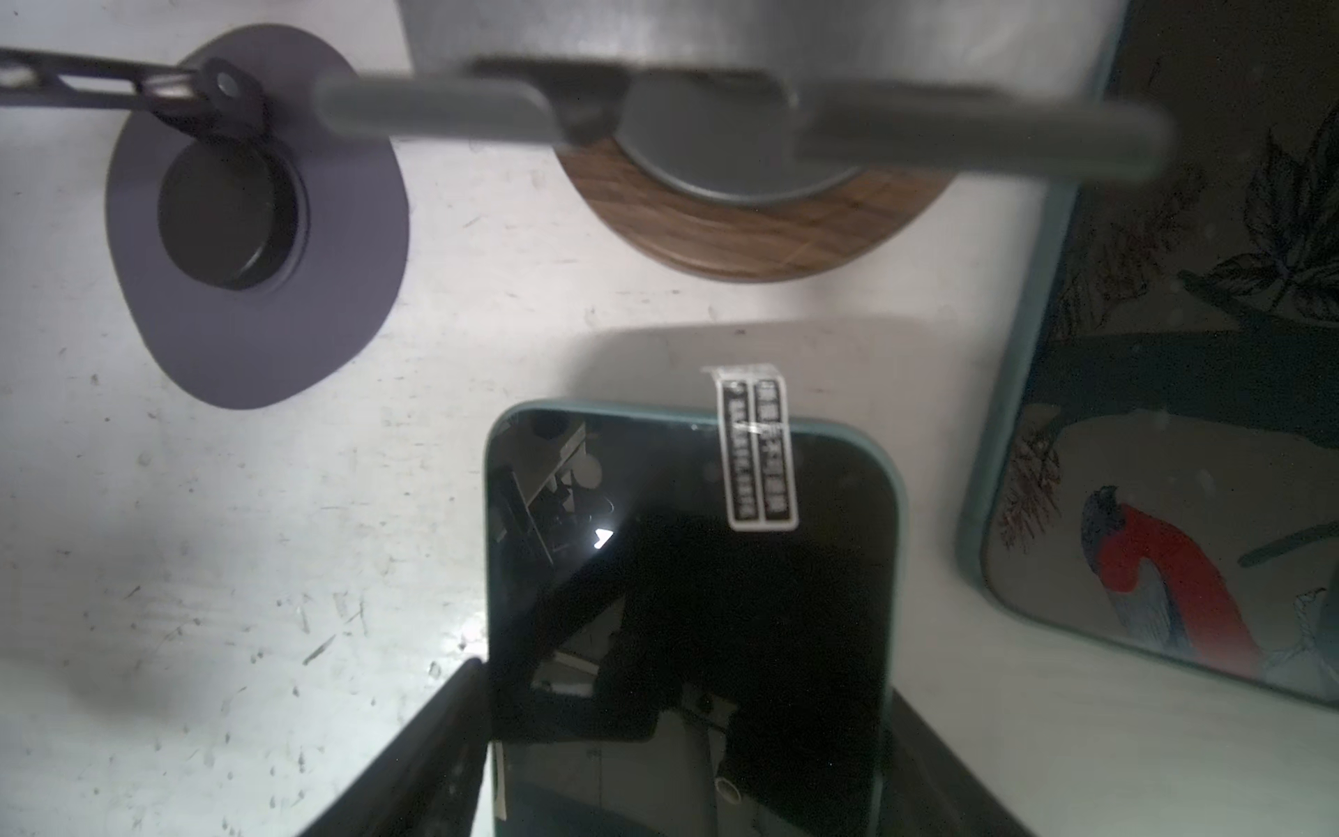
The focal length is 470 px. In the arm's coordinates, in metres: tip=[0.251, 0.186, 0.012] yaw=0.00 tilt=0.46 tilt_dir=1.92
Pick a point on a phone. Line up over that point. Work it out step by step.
Phone: at (1151, 521)
Going straight down, the gripper lands at: (668, 681)
Error right in the picture ≈ 0.084 m
Error up in the picture ≈ 0.034 m
Picture right, in the arm's axes = (cos(yaw), sin(yaw)) = (cos(0.00), sin(0.00)) = (1.000, 0.000)
Picture up, in the arm's axes = (-sin(yaw), cos(yaw)) = (0.000, 1.000)
Move = error right · picture right + error up · picture up = 0.084 · (1.000, 0.000) + 0.034 · (0.000, 1.000) = (0.084, 0.034) m
Goal = tip + move = (0.251, 0.186) + (0.084, 0.034) = (0.335, 0.220) m
Length of the move = √(0.084² + 0.034²) = 0.091 m
Lined up to begin with (within 0.02 m)? 0.091 ≥ 0.02, so no
